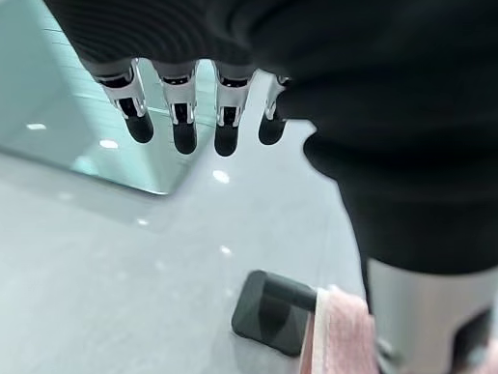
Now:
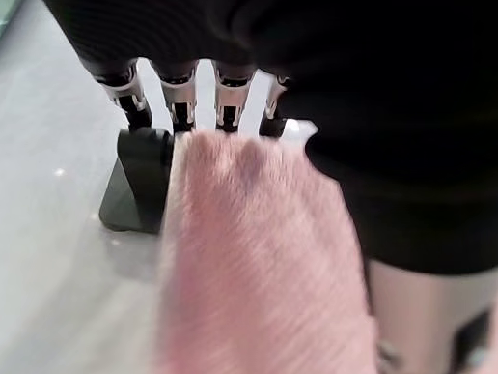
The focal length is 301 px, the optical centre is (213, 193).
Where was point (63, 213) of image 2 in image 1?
[204, 311]
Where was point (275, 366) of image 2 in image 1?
out of view
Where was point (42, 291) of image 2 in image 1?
out of view
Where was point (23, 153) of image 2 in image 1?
[180, 257]
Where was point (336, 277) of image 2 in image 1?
out of view
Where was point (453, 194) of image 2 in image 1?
on the gripper
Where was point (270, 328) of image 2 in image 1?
out of view
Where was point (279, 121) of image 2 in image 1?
on the gripper
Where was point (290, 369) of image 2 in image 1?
out of view
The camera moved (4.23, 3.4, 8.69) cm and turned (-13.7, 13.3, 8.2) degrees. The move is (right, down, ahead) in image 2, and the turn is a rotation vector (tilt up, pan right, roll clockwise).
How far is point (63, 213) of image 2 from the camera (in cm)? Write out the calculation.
Match in image 1: (204, 311)
Lens distortion: small
With the camera's turn undone = (204, 311) rotated by (13.7, -13.3, -8.2) degrees = (147, 241)
Parallax in x = 147 - 63 = 84 px
Pixels from centre = 147 - 213 = -66 px
Depth = (focal length · move right - pixels from centre · move ahead) / parallax = (301 · 4.23 - (-66) · 8.69) / 84 = (1273.23 - (-573.54)) / 84 = 1846.77 / 84 = 22.0 cm
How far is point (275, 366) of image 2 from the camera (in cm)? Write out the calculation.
Match in image 1: out of view, so can't triangulate
Depth by eye ≈ 15.0 cm
